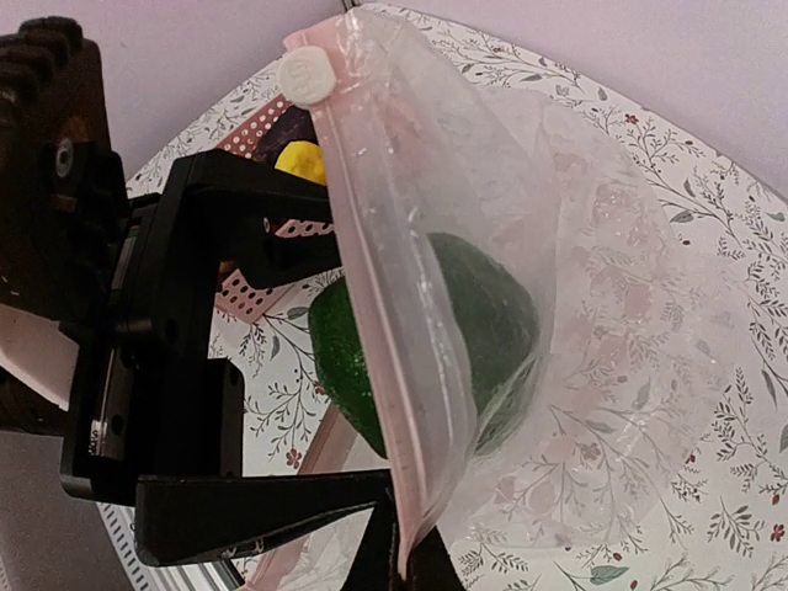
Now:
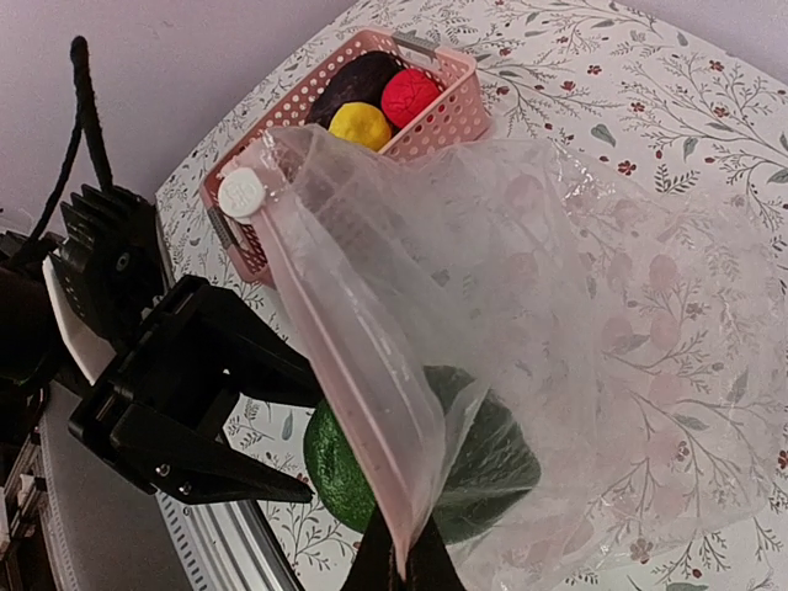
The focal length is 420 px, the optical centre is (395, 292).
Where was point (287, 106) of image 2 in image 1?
[236, 139]
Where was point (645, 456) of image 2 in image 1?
[563, 457]
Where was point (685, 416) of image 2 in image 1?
[595, 422]
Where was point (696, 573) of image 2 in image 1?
[616, 556]
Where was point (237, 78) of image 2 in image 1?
[184, 104]
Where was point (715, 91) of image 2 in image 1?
[628, 142]
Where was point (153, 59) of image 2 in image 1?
[107, 79]
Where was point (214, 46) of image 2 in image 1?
[166, 71]
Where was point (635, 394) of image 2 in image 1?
[550, 404]
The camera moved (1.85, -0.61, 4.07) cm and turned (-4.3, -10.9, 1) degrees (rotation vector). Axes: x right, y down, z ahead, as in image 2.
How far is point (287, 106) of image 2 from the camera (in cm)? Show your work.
In image 1: (236, 139)
Lens distortion: too large to triangulate
Estimated depth ≈ 47.0 cm
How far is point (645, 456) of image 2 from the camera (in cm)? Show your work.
In image 1: (563, 457)
Lens distortion: too large to triangulate
Estimated depth ≈ 24.6 cm
